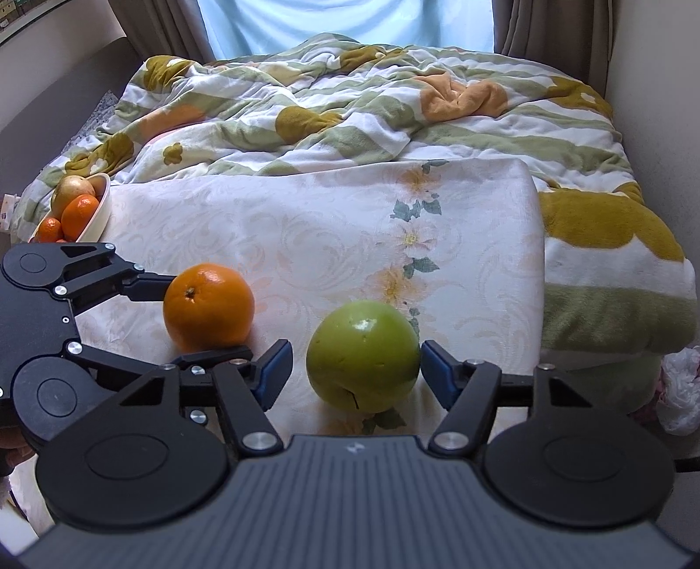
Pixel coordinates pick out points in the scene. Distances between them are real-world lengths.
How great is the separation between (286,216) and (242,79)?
2.561 feet

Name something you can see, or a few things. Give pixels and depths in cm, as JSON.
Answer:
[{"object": "cream bowl", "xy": [103, 206], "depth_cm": 27.8}, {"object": "orange", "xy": [209, 307], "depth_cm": 16.1}, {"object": "floral white cloth", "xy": [306, 219], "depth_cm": 24.3}, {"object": "green apple", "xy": [363, 357], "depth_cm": 11.6}]

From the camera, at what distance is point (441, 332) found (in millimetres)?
171

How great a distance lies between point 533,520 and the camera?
0.110ft

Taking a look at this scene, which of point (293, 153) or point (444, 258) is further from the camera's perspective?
point (293, 153)

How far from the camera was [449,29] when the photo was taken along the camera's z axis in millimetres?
1007

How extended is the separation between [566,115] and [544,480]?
0.789 metres

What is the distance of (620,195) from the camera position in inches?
12.36

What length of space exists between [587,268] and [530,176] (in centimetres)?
15.9

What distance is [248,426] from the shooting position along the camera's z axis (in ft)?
0.204

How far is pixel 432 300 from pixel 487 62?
951 millimetres

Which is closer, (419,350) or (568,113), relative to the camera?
(419,350)

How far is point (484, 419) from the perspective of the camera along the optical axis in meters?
0.064

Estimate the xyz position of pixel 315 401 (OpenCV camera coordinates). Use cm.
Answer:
(-2.0, 7.1, 16.4)

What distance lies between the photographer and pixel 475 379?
0.274 ft

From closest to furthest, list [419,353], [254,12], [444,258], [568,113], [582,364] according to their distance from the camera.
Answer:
[419,353] → [444,258] → [582,364] → [568,113] → [254,12]

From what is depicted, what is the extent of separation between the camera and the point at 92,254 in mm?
150

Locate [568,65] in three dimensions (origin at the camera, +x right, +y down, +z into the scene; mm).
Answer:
(775, -729, 806)
